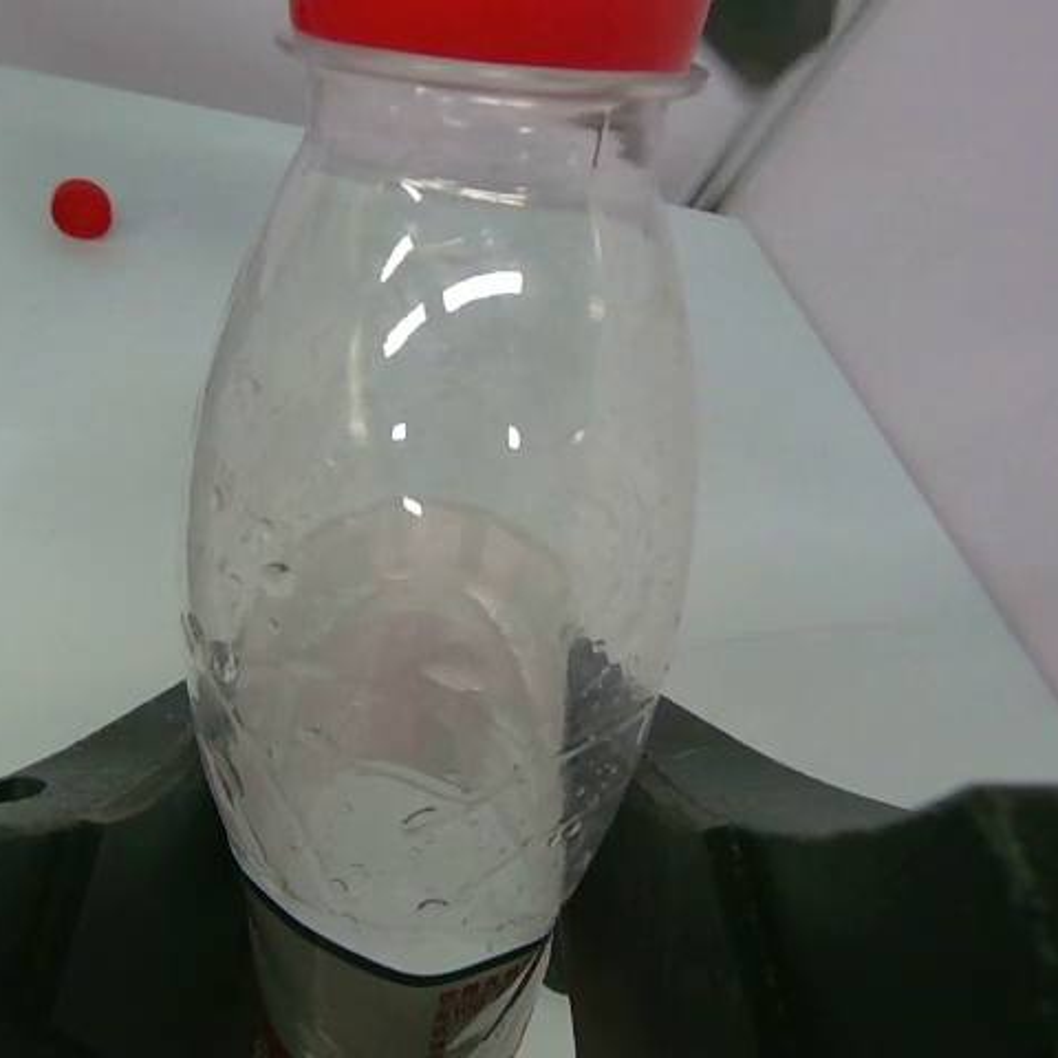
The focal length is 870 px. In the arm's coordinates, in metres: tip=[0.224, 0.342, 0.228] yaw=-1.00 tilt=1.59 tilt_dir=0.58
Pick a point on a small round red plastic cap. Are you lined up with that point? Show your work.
Small round red plastic cap: at (82, 210)
Where the gripper would land if it went straight down: (198, 949)
Gap right in the image ≈ -0.131 m
Gap up in the image ≈ 0.360 m
Image right, in the arm's axes = (cos(yaw), sin(yaw)) = (cos(-1.00), sin(-1.00)) = (0.540, -0.841)
Image up, in the arm's axes = (-sin(yaw), cos(yaw)) = (0.841, 0.540)
Move = gap right * image right + gap up * image up = -0.131 * (0.540, -0.841) + 0.360 * (0.841, 0.540) = (0.232, 0.305) m
Goal = tip + move = (0.224, 0.342) + (0.232, 0.305) = (0.456, 0.647) m
Distance to move = sqrt(0.232^2 + 0.305^2) = 0.383 m
Lined up (within 0.02 m)? 0.383 >= 0.02, so no
